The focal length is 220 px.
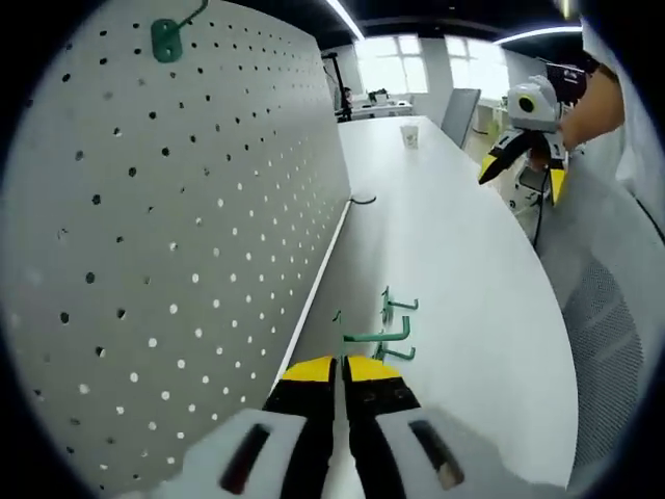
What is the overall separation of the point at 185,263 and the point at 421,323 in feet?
0.769

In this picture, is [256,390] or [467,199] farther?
[467,199]

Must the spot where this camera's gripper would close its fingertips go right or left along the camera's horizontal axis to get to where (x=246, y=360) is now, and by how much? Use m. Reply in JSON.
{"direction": "left", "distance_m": 0.075}

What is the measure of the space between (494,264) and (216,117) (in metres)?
0.366

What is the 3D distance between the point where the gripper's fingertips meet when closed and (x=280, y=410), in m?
0.068

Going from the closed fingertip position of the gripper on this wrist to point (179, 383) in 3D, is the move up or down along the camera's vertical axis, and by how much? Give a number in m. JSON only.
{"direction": "down", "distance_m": 0.032}

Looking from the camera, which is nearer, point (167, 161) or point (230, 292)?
point (167, 161)

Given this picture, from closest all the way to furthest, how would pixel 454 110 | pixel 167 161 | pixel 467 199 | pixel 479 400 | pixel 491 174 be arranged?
pixel 167 161 → pixel 479 400 → pixel 491 174 → pixel 467 199 → pixel 454 110

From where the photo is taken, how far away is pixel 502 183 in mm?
1952

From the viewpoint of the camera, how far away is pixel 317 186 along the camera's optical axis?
306mm

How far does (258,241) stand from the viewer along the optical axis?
185mm

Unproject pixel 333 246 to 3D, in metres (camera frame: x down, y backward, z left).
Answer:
(-0.013, -0.367, 0.005)

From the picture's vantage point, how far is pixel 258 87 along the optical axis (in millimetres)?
157

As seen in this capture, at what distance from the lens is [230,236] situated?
0.496ft

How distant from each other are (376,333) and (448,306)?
9.3cm

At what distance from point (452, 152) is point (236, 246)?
78.1cm

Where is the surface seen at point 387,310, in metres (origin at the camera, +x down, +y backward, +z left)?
(0.065, -0.247, -0.060)

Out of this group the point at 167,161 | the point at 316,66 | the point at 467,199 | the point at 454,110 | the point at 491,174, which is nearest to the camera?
the point at 167,161

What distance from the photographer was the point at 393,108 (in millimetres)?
2699

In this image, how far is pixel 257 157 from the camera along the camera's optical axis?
174 millimetres

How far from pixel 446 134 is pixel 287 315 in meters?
1.102

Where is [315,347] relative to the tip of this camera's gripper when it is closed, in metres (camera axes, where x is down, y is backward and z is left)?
(0.056, -0.111, 0.021)

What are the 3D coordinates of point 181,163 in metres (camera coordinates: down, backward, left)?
(-0.056, -0.102, 0.095)

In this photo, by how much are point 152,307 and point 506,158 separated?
39.2 cm

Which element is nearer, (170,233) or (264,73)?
(170,233)

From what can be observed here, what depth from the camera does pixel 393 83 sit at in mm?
4049

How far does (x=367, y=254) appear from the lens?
338 mm
